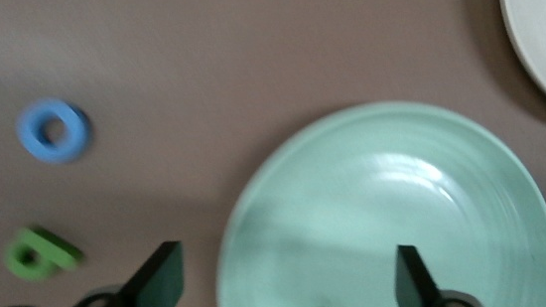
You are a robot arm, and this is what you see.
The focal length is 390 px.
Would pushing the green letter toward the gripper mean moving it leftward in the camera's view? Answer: no
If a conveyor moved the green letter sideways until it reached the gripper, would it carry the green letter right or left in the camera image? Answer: right
